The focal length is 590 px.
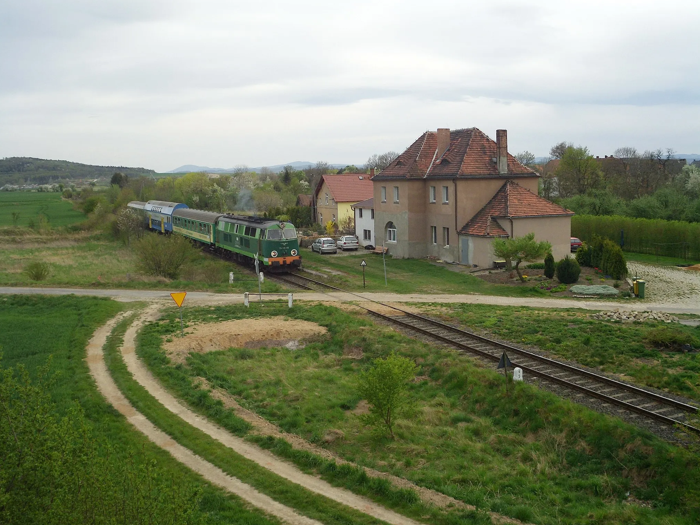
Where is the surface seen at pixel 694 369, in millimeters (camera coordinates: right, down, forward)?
(8987, 2787, 15257)

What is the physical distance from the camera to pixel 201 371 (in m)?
17.1

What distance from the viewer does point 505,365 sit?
14109mm

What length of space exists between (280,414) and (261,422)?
0.69 metres

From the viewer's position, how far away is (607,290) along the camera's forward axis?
2831 centimetres

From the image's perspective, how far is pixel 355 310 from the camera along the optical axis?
81.5 ft

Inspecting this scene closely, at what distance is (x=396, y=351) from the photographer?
18.5 m

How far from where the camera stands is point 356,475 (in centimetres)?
1053

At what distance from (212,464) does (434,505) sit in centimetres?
435

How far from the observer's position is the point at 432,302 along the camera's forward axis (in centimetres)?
2633

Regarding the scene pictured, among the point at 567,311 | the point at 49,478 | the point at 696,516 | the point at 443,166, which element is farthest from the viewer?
the point at 443,166

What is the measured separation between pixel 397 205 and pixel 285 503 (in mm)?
34224

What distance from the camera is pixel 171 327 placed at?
22.4m

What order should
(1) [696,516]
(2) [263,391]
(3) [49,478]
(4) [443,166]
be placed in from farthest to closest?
(4) [443,166]
(2) [263,391]
(1) [696,516]
(3) [49,478]

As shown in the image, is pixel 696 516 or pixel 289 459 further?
pixel 289 459

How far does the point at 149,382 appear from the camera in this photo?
16.2 metres

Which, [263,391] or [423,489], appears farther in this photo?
[263,391]

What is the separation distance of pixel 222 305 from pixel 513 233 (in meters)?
18.5

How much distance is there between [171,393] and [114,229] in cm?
5501

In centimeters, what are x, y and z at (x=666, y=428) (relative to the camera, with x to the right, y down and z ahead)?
(647, 340, 1198)

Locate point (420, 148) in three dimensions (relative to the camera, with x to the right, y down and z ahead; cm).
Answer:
(515, -835, 4294)

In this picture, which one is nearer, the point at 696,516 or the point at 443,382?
the point at 696,516

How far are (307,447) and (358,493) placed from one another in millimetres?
2423
